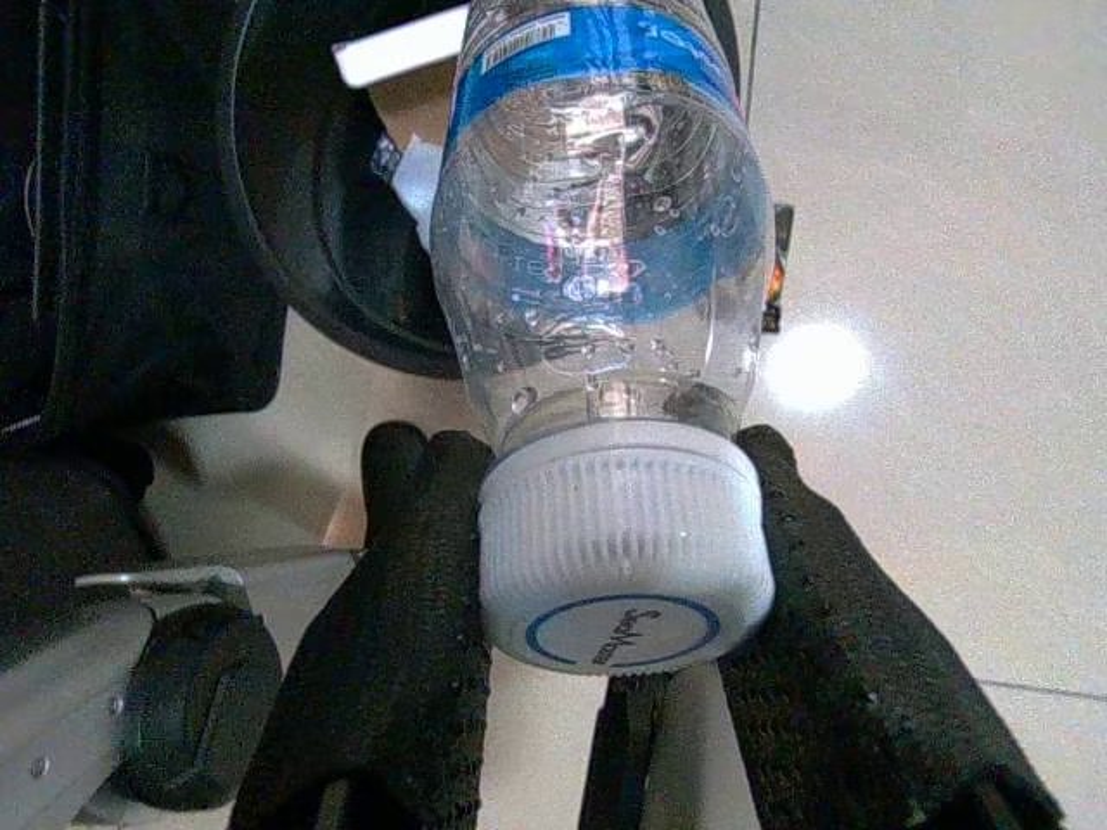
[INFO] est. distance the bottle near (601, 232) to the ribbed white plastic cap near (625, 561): 5 cm
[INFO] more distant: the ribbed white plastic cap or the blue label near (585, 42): the blue label
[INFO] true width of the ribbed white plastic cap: 3 cm
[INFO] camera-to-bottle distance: 10 cm
